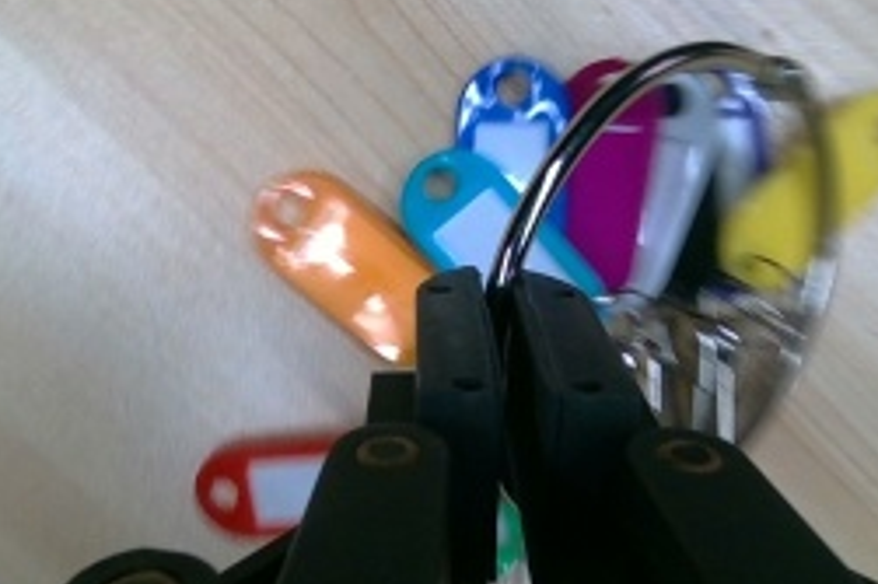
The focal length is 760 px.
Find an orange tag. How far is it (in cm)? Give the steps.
Location: (337, 250)
Opposite edges: (313, 303), (385, 217)
Size in pixels = sqrt((385 - 313)**2 + (303 - 217)**2) = 112 px
True size ~ 2.2 cm
Depth = focal length * true size / size in pixels = 760 * 2.2 / 112 = 14.9 cm
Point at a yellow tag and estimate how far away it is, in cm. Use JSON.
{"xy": [771, 225], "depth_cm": 15.5}
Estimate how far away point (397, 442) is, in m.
0.076
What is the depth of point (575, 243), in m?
0.151
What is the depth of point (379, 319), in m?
0.150
